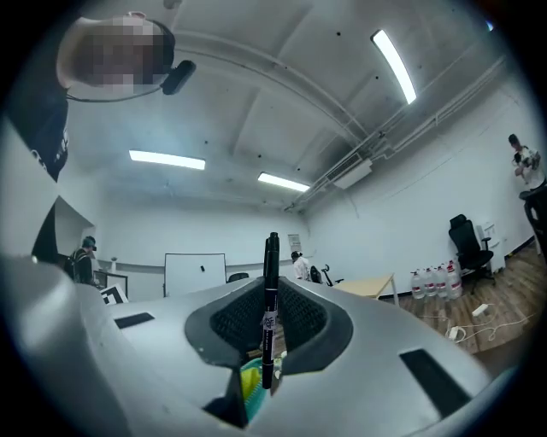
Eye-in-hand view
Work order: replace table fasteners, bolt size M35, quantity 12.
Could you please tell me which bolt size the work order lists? M35
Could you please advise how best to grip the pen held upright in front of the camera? Gently, around the middle of its barrel.
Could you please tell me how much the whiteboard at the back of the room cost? I'm afraid I can't tell the whiteboard's price from a photo.
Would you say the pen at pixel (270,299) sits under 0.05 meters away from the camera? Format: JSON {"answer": false}
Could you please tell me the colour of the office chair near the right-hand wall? Black
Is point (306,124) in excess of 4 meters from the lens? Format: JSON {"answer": false}
